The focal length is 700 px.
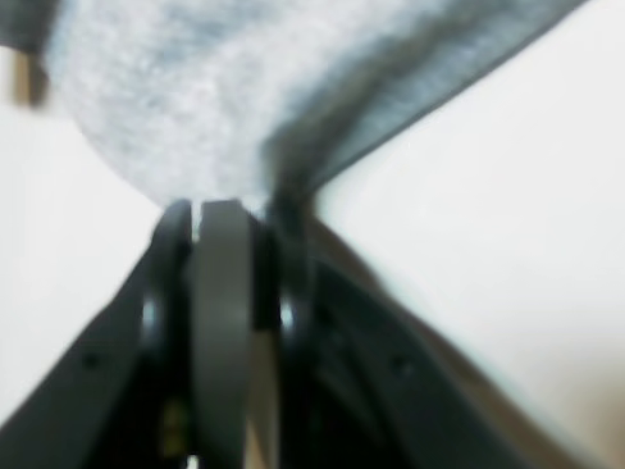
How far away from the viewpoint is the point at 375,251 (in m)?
0.111

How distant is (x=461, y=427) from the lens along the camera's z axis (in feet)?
0.236

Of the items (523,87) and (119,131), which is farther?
(119,131)

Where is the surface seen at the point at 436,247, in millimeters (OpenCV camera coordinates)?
(18, 2, 105)

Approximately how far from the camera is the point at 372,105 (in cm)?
11.2

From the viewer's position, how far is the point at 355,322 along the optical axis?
8.9cm

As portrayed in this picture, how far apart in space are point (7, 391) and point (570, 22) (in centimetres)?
15.2

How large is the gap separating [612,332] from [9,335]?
5.56 inches

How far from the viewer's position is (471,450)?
69 mm

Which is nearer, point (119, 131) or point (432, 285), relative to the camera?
point (432, 285)

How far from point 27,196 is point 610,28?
0.130m

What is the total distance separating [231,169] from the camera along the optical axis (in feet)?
0.411

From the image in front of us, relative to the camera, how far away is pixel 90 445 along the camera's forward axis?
0.216 feet

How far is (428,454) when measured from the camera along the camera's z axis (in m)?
0.068

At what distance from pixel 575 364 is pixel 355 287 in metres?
0.030

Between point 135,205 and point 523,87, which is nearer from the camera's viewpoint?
point 523,87

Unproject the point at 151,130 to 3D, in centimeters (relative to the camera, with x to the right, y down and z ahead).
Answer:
(-3.2, -2.0, 14.0)

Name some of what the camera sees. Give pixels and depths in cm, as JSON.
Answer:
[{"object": "T-shirt", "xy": [220, 13], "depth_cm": 12.8}]
